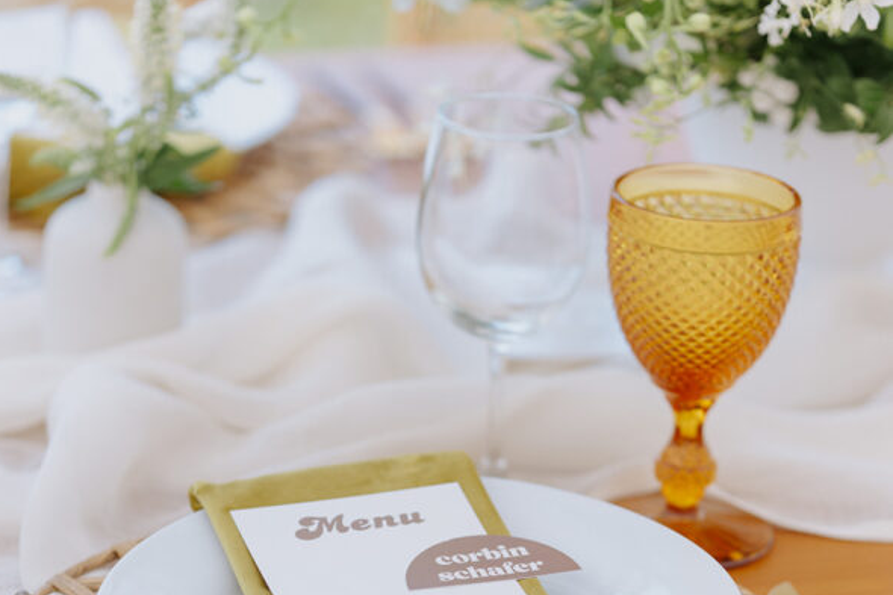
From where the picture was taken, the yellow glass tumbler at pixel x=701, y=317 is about 1.18 metres away.
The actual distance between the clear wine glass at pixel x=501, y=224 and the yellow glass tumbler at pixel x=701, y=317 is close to 0.14 metres.
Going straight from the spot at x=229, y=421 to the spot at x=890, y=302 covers 0.38 metres.
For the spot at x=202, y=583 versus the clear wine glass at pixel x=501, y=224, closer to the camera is the spot at x=202, y=583.
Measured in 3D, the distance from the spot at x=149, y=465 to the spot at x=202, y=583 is 0.20 metres.
